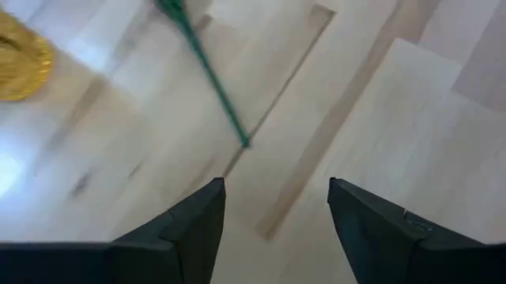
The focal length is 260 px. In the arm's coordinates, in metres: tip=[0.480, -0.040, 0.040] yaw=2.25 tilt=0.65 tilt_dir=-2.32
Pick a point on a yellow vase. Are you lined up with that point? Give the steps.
Yellow vase: pixel (25, 48)
Where the gripper would land if it went straight down: (281, 197)
Offset right in the picture ≈ -0.183 m
Offset up in the picture ≈ 0.109 m
Picture right, in the arm's axes = (cos(yaw), sin(yaw)) = (cos(2.25), sin(2.25)) = (-0.628, 0.778)
Picture up, in the arm's axes = (-sin(yaw), cos(yaw)) = (-0.778, -0.628)
Move = offset right * picture right + offset up * picture up = -0.183 * (-0.628, 0.778) + 0.109 * (-0.778, -0.628) = (0.030, -0.211) m
Target = tip + move = (0.480, -0.040) + (0.030, -0.211) = (0.510, -0.251) m
Length of the move = sqrt(0.030^2 + (-0.211)^2) = 0.213 m
Lined up (within 0.02 m)? 0.213 >= 0.02, so no
